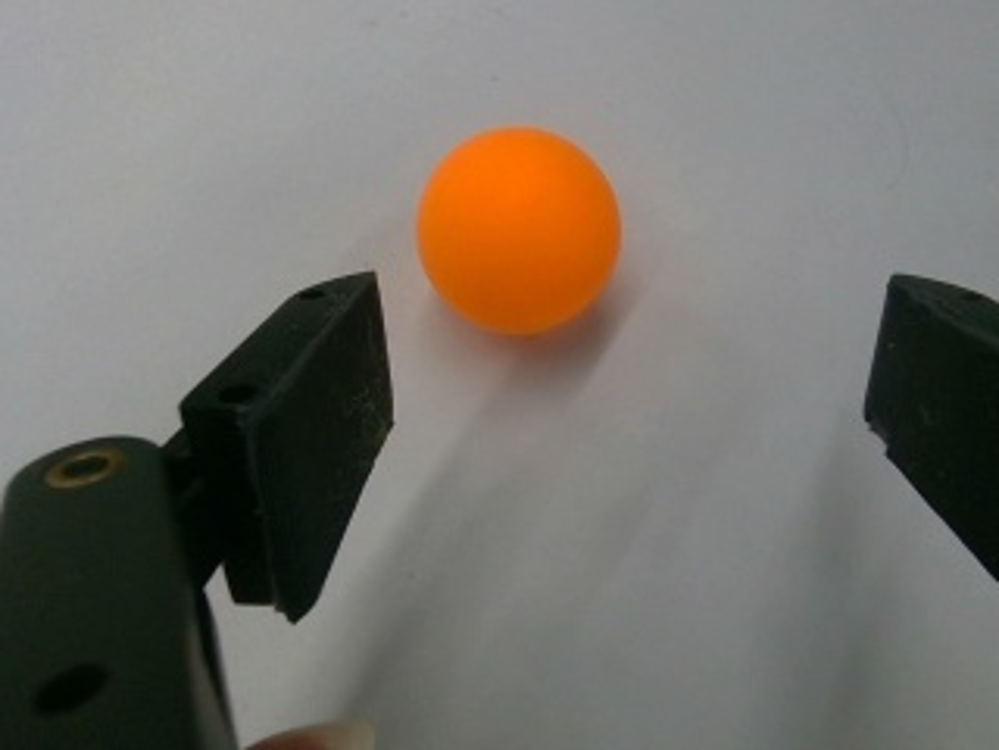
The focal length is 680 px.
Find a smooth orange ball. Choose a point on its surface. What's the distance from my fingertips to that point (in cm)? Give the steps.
Where the fingertips would meet: at (616, 345), depth ≈ 10.8 cm
Smooth orange ball: at (519, 210), depth ≈ 12.0 cm
Forward = object depth − fingertip depth = 12.0 − 10.8 = 1.2 cm
Right of the fingertips ≈ -1.7 cm
Down from the fingertips ≈ -2.5 cm
Straight-line distance = √(forward² + right² + down²) = √(1.2² + (-1.7)² + (-2.5)²) = 3.3 cm
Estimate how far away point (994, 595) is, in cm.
13.4
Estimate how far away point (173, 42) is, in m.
0.177
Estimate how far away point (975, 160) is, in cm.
18.4
